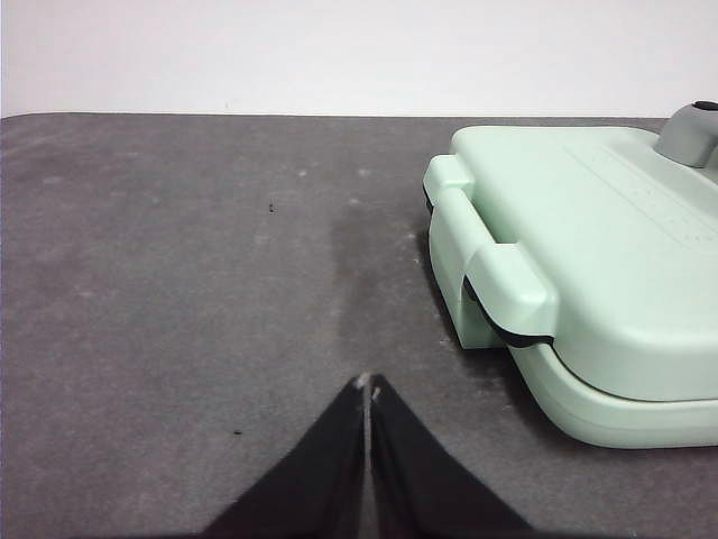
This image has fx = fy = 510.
I want to know how far the point at column 177, row 57 is from the camera. In centimetres, please. -> 63.8 centimeters
Let me know the depth of the point at column 497, row 502. In centimetres, please. -> 7.2 centimeters
I want to know how far the point at column 585, row 275 is from the camera. In centimetres, please. -> 22.2 centimeters
